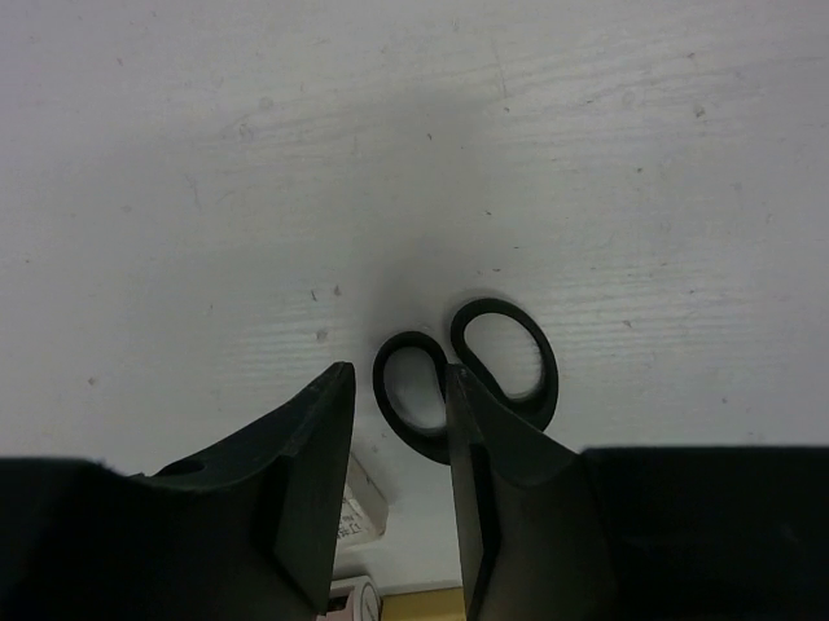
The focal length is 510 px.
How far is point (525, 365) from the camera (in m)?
0.17
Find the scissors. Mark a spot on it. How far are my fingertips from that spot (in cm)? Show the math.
Where the fingertips would meet: at (397, 372), depth ≈ 14.9 cm
Scissors: at (536, 408), depth ≈ 16.3 cm
Forward = object depth - fingertip depth = 16.3 - 14.9 = 1.4 cm
Right of the fingertips ≈ 4.4 cm
Down from the fingertips ≈ 1.3 cm
Total distance = √(forward² + right² + down²) = √(1.4² + 4.4² + 1.3²) = 4.8 cm
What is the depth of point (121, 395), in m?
0.18
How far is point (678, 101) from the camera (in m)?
0.14
